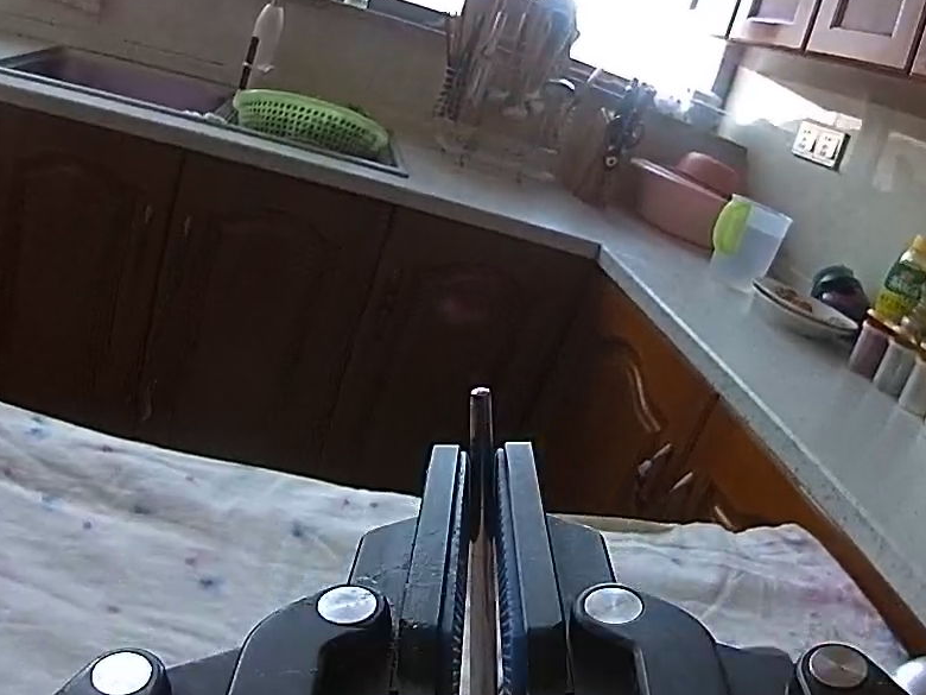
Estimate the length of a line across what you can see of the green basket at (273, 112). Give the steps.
Real size ~ 29.1 cm
Edge pixels: (232, 101), (389, 142)
Apparent size = sqrt((389 - 232)**2 + (142 - 101)**2) = 162 px
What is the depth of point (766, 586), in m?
0.51
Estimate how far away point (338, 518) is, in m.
0.44
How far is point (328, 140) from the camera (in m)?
1.22
